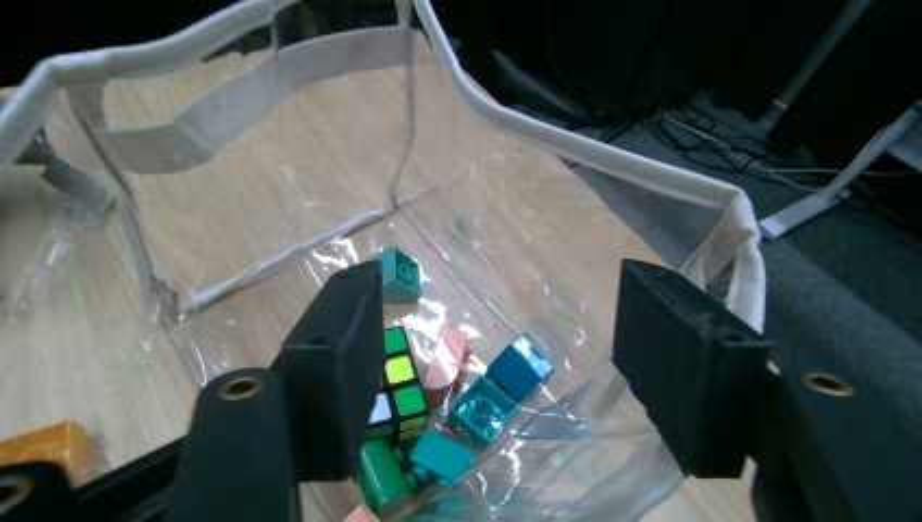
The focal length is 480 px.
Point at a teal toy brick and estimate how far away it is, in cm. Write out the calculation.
Position in the image: (401, 288)
Endpoints: (396, 249), (404, 303)
Size in the image = sqrt((404 - 396)^2 + (303 - 249)^2) = 55 px
Physical size ≈ 4.1 cm
Depth = focal length * physical size / size in the image = 480 * 4.1 / 55 = 35.8 cm
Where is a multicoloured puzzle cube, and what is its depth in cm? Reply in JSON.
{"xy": [399, 420], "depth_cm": 24.8}
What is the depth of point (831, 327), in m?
1.267
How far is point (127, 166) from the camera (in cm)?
19.5
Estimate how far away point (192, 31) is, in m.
0.176
